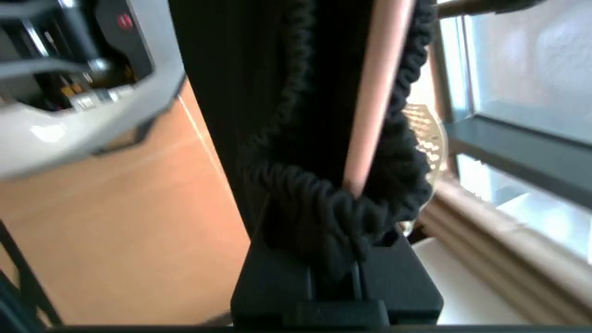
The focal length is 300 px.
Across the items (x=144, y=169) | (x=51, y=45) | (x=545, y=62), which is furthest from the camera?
(x=144, y=169)

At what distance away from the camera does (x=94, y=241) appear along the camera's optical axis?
1.177 meters

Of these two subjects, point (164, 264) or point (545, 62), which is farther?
point (164, 264)

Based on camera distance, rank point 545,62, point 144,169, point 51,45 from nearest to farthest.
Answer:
point 51,45, point 545,62, point 144,169

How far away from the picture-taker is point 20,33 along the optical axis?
64.7 cm

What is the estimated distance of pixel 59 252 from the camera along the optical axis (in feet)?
3.792

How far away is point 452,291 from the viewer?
3.676 ft

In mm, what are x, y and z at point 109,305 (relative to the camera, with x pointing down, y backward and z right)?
(613, -1294, -806)

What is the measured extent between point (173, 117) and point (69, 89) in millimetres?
305

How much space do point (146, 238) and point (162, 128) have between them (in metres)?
0.479

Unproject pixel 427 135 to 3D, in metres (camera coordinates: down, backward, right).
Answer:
(-0.102, -0.991, 0.450)

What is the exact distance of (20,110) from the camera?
0.722 m

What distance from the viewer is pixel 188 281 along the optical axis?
1330mm

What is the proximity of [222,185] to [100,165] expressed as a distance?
0.441 meters

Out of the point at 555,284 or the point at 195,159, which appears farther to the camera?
the point at 195,159

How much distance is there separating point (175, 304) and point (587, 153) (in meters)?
1.604

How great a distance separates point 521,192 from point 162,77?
1.503 meters

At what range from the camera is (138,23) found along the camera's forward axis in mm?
720

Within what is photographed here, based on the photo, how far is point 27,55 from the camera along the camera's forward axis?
0.657 meters

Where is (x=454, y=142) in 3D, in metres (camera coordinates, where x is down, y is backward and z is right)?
(-0.089, -1.130, 0.616)

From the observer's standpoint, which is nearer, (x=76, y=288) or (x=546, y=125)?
(x=546, y=125)

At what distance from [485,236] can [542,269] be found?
193 mm

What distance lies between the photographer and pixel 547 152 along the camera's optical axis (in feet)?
2.828
